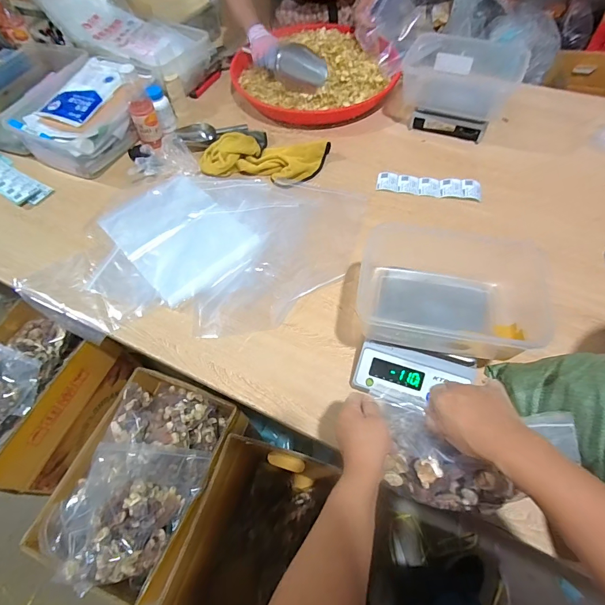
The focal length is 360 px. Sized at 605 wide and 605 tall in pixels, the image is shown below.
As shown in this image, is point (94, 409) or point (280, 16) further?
point (280, 16)

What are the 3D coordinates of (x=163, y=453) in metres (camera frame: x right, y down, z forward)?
(-0.296, 0.323, 0.774)

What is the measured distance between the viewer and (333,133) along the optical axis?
1.047 metres

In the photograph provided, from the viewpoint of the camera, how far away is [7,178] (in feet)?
3.283

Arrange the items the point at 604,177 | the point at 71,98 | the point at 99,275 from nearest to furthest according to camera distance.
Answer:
the point at 99,275, the point at 604,177, the point at 71,98

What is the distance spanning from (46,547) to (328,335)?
755 mm

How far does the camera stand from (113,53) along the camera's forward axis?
1092mm

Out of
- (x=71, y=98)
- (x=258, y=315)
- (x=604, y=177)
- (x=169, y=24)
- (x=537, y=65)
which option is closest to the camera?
(x=258, y=315)

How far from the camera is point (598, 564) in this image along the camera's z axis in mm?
272

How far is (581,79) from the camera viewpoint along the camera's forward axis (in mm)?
1674

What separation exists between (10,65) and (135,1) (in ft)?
1.508

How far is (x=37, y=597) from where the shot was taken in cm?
112.1

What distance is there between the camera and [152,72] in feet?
3.455

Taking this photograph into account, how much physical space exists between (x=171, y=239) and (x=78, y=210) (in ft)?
1.002

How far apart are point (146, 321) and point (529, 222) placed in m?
0.858

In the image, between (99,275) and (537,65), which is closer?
(99,275)

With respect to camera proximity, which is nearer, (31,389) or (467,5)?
(31,389)

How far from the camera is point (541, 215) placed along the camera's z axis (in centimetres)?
83.0

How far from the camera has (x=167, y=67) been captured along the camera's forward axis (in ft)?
3.564

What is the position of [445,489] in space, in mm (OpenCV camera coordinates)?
(177, 231, 448)

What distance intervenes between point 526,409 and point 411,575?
883 mm

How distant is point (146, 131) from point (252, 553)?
1.269 meters

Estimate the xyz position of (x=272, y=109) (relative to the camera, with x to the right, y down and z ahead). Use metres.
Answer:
(-0.087, -0.562, 1.058)
